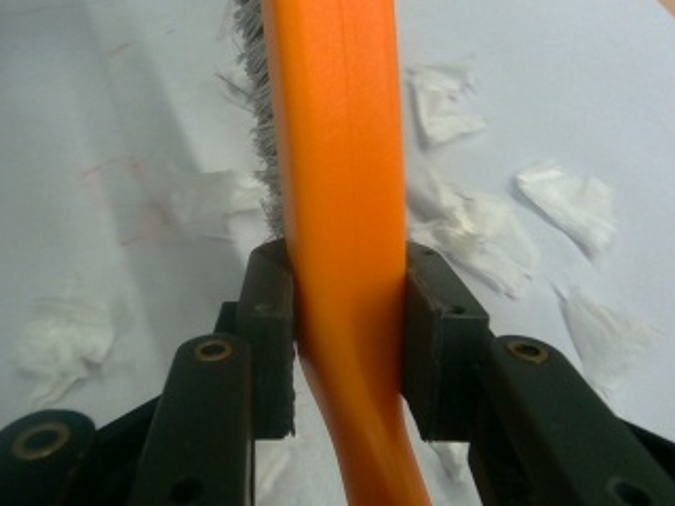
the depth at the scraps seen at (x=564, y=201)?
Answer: Estimated at 10.0 inches.
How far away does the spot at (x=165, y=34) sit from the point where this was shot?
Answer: It's about 9.9 inches away.
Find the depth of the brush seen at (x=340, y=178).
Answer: Around 3.3 inches.
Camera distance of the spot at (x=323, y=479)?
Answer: 6.9 inches.
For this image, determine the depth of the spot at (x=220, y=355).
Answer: Depth: 2.8 inches.
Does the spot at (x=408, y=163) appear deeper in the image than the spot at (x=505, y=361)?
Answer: Yes.
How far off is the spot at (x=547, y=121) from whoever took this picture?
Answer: It's about 10.9 inches away.
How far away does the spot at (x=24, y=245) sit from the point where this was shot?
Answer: About 7.3 inches from the camera.
